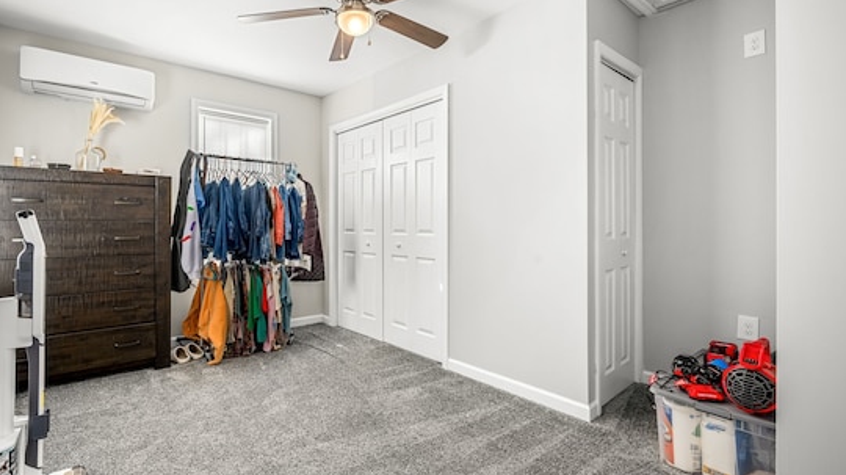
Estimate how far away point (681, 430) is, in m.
1.943
